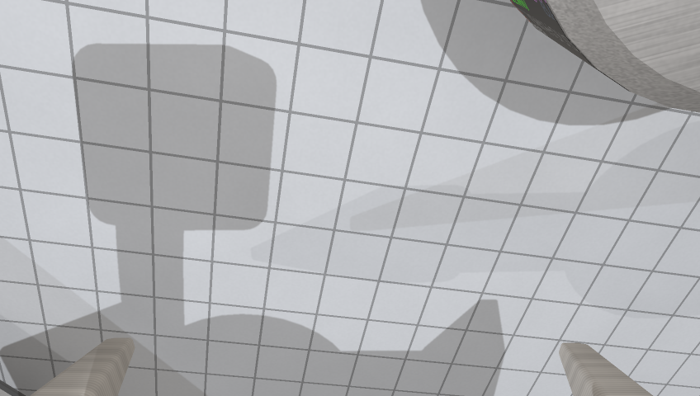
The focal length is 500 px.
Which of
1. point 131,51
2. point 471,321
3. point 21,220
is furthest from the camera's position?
point 471,321

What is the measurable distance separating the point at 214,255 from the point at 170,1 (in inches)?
2.47

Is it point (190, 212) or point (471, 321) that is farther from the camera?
point (471, 321)

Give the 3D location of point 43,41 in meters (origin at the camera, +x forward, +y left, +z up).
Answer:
(0.100, 0.061, 0.031)

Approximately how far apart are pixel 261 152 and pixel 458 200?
0.163 ft

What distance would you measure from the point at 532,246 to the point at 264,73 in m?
0.08

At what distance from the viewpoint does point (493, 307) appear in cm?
14.4

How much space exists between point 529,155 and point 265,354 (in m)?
0.10

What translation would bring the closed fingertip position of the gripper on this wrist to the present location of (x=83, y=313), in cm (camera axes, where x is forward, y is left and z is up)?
(3.2, 7.4, 0.0)

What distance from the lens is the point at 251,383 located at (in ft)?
0.52

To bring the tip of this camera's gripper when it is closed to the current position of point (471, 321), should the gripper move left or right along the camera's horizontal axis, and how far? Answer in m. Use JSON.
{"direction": "right", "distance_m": 0.036}

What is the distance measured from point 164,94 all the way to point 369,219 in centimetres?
5.6

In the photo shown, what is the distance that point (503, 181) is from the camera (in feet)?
0.40

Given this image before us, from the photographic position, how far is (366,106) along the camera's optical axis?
11.0cm

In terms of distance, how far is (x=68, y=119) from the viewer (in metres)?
0.11

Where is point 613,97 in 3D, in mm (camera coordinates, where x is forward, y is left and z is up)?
(111, -59, 22)

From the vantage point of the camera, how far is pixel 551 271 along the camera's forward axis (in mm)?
137

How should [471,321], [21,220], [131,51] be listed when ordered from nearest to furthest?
[131,51] → [21,220] → [471,321]

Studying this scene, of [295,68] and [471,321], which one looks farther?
[471,321]

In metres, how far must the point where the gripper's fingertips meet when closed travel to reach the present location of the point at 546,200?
0.06

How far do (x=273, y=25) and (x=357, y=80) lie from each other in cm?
2.0

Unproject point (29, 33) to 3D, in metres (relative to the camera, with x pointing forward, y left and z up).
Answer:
(0.099, 0.064, 0.033)

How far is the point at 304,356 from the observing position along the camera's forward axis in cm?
15.2

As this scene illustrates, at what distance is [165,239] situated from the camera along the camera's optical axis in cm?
12.7

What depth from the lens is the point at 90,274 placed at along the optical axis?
132mm
